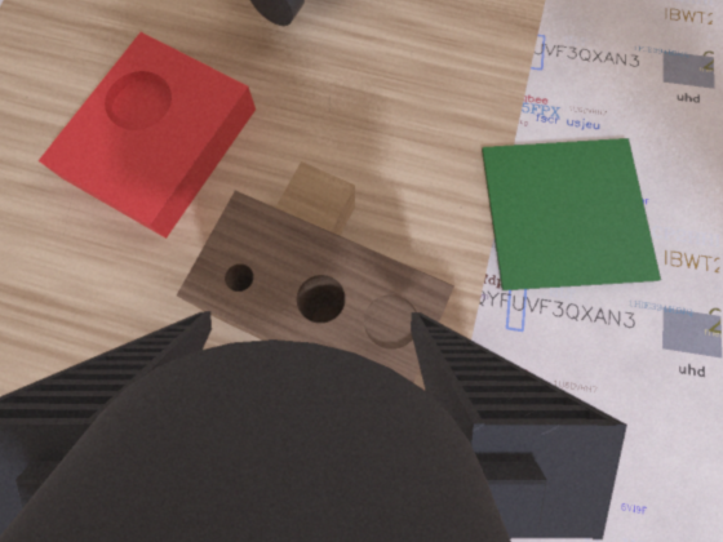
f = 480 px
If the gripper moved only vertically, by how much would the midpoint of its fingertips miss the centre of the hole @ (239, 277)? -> About 4 cm
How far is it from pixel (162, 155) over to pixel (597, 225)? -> About 24 cm
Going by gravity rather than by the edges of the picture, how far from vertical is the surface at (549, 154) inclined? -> About 90 degrees
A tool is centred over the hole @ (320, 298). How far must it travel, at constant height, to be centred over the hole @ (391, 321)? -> About 3 cm
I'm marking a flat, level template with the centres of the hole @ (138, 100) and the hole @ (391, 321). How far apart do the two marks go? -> About 19 cm
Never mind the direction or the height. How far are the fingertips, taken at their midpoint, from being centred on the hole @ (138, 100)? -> About 17 cm
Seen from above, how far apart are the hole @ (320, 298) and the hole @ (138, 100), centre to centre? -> About 16 cm
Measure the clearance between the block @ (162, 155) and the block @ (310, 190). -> About 5 cm
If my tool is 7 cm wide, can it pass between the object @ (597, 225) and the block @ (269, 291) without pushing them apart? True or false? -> False
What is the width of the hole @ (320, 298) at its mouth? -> About 2 cm
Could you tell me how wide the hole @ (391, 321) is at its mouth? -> About 2 cm
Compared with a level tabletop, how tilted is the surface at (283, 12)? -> About 90 degrees
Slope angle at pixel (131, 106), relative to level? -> About 0 degrees
